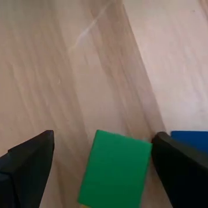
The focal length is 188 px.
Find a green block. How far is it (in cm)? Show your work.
Position in the image: (114, 167)
Edge pixels: (86, 167), (144, 180)
Apparent span = √((144 - 86)² + (180 - 167)²) = 59 px
Actual span ≈ 2.8 cm
Depth = focal length × actual span / apparent span = 188 × 2.8 / 59 = 8.9 cm
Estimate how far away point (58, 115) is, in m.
0.12
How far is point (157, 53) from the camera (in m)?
0.11
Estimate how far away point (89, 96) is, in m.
0.12
